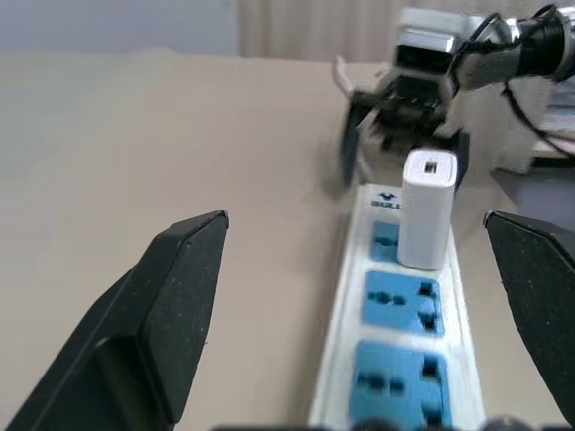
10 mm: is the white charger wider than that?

yes

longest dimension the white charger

about 67 mm

